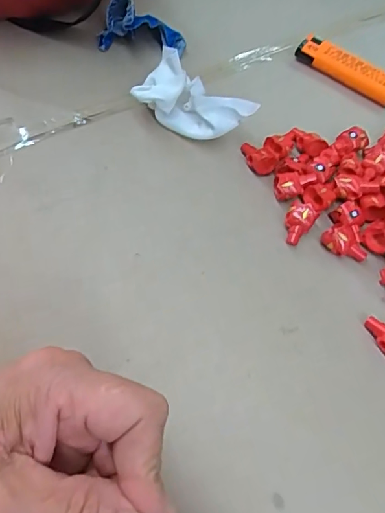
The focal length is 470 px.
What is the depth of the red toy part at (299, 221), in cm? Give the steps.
Endpoints: (314, 208), (286, 242)
Physical size ≈ 2.7 cm
Size in pixels = √((314 - 286)² + (242 - 208)²) = 44 px
Distance from the camera = focal length · physical size / size in pixels = 470 · 2.7 / 44 = 28.8 cm
